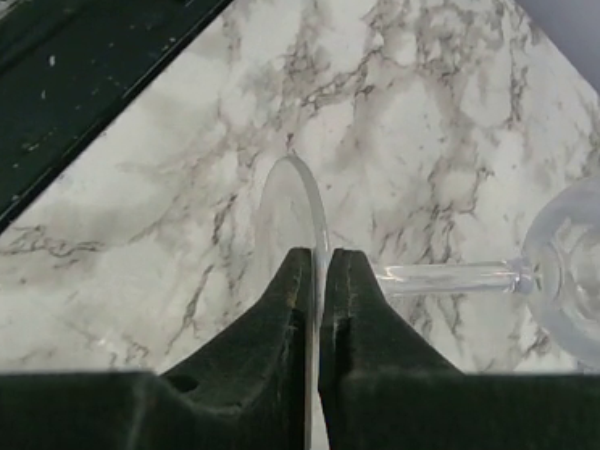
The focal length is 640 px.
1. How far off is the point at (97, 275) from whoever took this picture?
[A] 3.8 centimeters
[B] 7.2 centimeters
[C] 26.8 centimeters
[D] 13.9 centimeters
[C]
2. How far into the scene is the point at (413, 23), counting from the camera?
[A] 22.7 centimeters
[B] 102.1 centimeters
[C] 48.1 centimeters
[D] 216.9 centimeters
[C]
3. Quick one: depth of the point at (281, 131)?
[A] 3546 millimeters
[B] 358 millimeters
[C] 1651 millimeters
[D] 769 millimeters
[B]
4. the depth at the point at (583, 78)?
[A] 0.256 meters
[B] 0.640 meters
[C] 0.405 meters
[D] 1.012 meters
[B]
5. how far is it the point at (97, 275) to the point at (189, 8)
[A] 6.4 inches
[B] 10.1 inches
[A]
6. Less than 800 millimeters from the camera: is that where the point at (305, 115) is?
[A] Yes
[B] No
[A]
